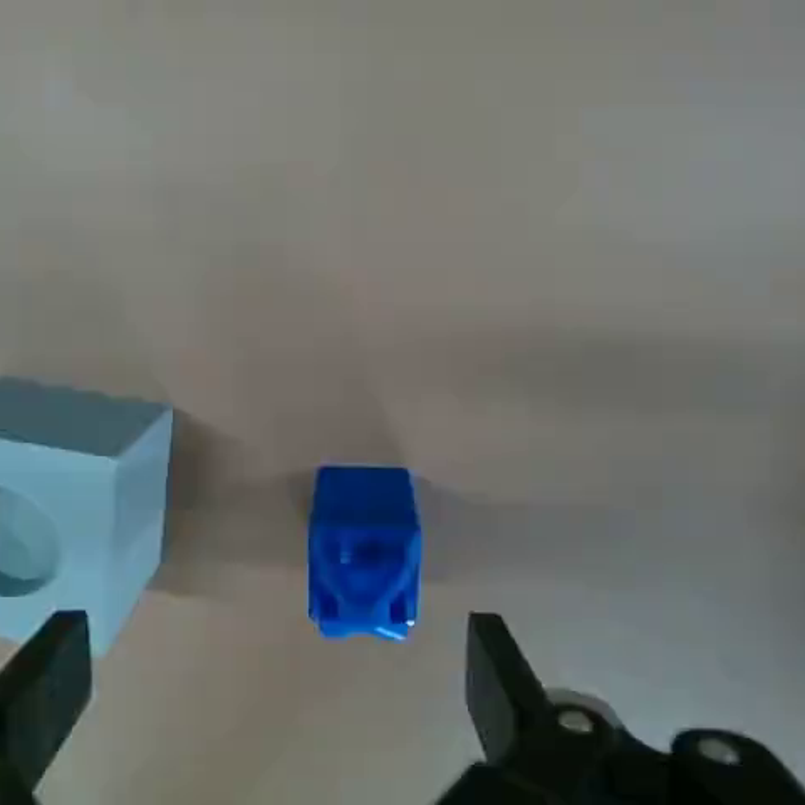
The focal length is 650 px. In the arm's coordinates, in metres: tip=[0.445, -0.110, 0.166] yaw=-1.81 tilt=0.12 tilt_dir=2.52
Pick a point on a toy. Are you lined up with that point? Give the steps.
Toy: at (364, 550)
Spot straight below the gripper: (320, 435)
Error right in the image ≈ 0.021 m
Error up in the image ≈ -0.028 m
Image right, in the arm's axes = (cos(yaw), sin(yaw)) = (cos(-1.81), sin(-1.81)) = (-0.237, -0.972)
Image up, in the arm's axes = (-sin(yaw), cos(yaw)) = (0.972, -0.237)
Move = error right × image right + error up × image up = 0.021 × (-0.237, -0.972) + (-0.028) × (0.972, -0.237) = (-0.032, -0.014) m
Target = tip + move = (0.445, -0.110) + (-0.032, -0.014) = (0.413, -0.124) m
Distance to move = √((-0.032)² + (-0.014)²) = 0.035 m
Lined up (within 0.02 m)? 0.035 ≥ 0.02, so no
